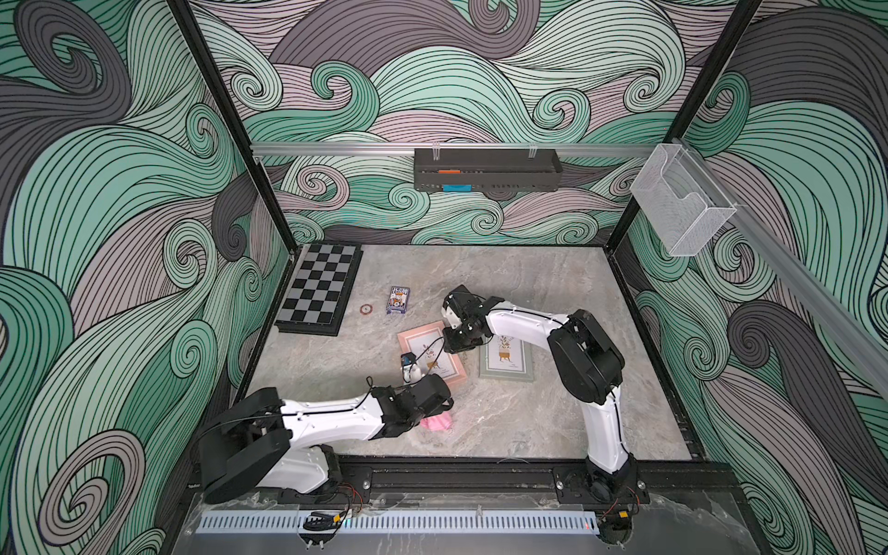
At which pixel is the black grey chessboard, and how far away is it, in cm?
(314, 300), 103.8 cm
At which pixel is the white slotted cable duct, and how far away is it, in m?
(266, 525), 0.704 m
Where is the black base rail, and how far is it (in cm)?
(358, 482), 74.9 cm
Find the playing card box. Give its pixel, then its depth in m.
(397, 304), 1.051 m
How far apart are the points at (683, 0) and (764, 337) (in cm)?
74.2
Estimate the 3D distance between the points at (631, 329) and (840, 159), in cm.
58.5
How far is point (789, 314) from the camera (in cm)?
65.1
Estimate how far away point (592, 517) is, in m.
0.71
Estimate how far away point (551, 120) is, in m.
0.92
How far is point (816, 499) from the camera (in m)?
0.60
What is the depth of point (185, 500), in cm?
73.7
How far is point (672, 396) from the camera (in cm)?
92.9
